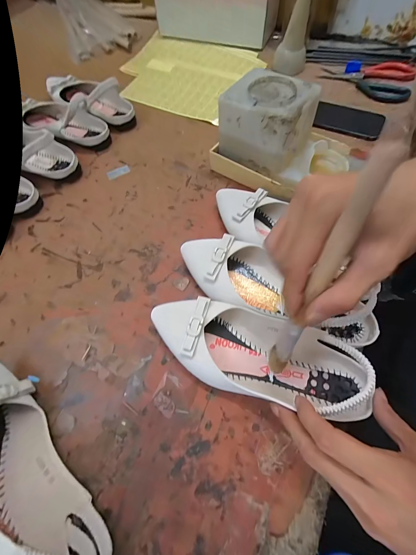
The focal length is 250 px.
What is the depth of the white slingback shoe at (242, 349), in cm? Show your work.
Edges: (151, 321), (375, 385)
True size across the line of sight: about 25.2 cm
Size in pixels = sqrt((375 - 151)^2 + (385 - 321)^2) = 233 px
Distance from the camera = focal length * true size / size in pixels = 250 * 25.2 / 233 = 27.0 cm
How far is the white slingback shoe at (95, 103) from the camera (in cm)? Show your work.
Edges: (46, 79), (135, 119)
True size across the line of sight: about 20.0 cm
Size in pixels = sqrt((135 - 46)^2 + (119 - 79)^2) = 98 px
Distance from the camera = focal length * true size / size in pixels = 250 * 20.0 / 98 = 51.0 cm
